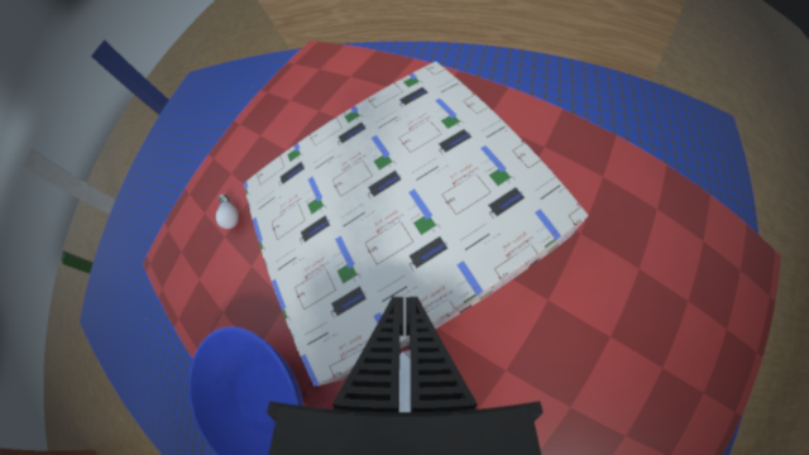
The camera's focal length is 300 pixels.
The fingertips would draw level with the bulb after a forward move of 12.1 centimetres.
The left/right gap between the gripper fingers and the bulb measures 17.2 centimetres left.
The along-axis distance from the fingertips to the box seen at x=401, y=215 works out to 6.1 centimetres.
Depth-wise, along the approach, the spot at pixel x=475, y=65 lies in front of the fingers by 22.5 centimetres.
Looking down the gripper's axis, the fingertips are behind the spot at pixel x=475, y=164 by 8.0 centimetres.
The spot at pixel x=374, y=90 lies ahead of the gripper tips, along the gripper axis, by 22.5 centimetres.
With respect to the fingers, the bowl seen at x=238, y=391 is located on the left.
